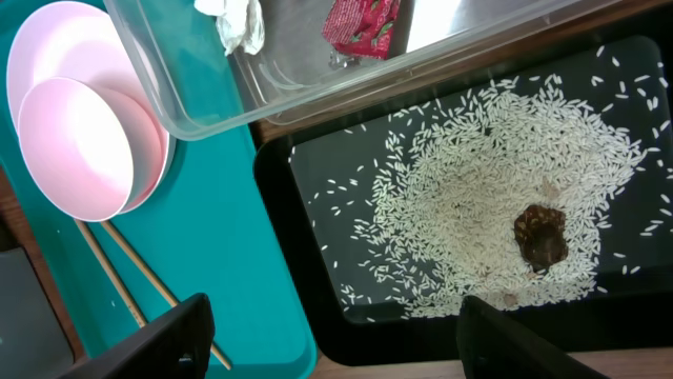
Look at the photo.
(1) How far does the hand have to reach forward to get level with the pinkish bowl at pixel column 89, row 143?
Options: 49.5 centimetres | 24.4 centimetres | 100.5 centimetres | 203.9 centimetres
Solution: 24.4 centimetres
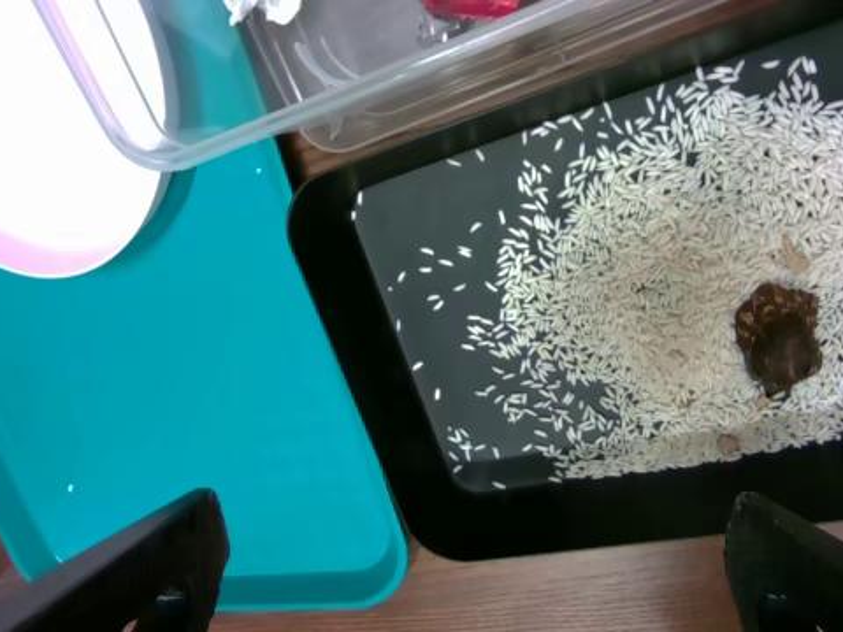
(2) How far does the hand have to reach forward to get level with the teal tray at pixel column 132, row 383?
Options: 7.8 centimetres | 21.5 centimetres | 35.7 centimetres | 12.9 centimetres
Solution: 21.5 centimetres
